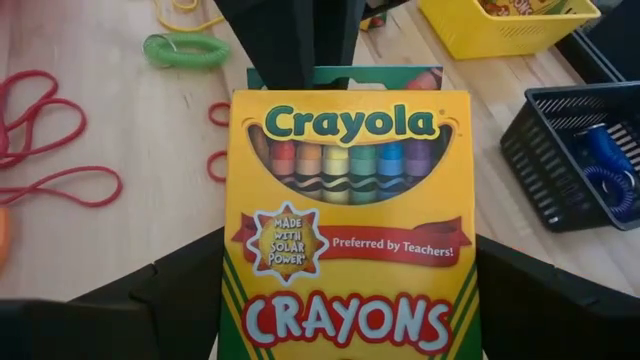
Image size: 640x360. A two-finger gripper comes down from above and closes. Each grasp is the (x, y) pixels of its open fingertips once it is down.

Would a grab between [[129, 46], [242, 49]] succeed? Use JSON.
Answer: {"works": true}

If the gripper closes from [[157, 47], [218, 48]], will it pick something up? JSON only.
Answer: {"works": false, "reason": "too_narrow"}

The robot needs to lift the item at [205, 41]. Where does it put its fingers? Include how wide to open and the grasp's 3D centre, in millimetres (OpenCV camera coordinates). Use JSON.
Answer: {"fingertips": [[127, 44], [245, 53]], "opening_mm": 88, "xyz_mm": [-102, -106, 254]}

